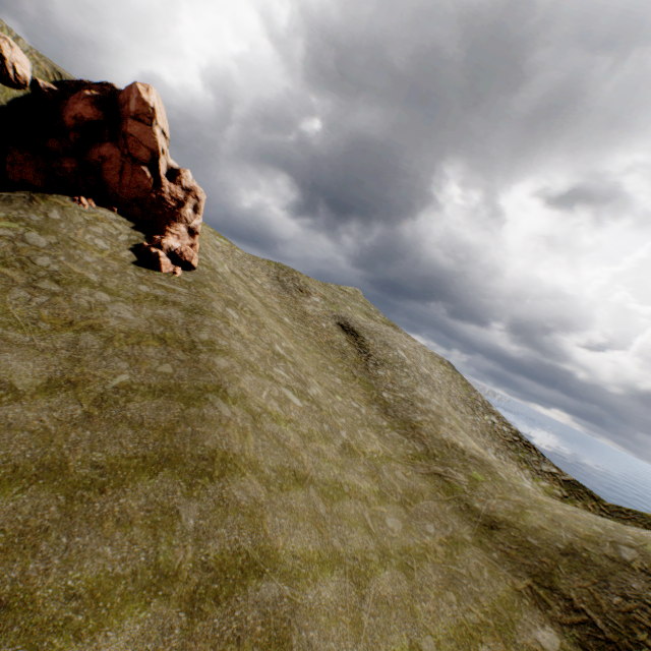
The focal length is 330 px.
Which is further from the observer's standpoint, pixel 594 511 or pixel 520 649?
pixel 594 511

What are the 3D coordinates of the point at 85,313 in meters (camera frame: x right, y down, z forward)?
(-10.25, -0.50, 13.93)

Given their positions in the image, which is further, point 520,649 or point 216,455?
point 520,649

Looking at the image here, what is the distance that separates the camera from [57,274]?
1468 cm

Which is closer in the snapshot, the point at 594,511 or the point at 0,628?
the point at 0,628

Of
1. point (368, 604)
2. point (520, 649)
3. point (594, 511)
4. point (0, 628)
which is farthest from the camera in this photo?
point (594, 511)

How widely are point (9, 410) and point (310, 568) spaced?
1054cm

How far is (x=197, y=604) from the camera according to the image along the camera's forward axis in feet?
27.2

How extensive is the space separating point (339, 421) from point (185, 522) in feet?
42.0

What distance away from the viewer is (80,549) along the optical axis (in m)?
7.93

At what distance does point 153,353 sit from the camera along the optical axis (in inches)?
553

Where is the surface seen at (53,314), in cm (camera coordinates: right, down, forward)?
(-1094, -43, 1309)

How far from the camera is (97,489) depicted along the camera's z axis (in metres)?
9.11

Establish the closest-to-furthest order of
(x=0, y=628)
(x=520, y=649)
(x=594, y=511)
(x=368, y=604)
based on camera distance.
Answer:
1. (x=0, y=628)
2. (x=368, y=604)
3. (x=520, y=649)
4. (x=594, y=511)

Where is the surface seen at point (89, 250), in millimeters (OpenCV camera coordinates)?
(-12420, -3926, 17094)

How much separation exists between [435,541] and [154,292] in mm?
19269

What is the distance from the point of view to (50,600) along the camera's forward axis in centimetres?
701

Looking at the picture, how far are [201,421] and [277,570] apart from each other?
5.55 m

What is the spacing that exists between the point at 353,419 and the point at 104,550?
55.0 feet

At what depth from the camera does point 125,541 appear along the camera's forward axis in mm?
8508

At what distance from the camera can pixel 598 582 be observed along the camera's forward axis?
50.9ft

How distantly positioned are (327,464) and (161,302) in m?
11.9

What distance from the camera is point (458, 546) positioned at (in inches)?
642
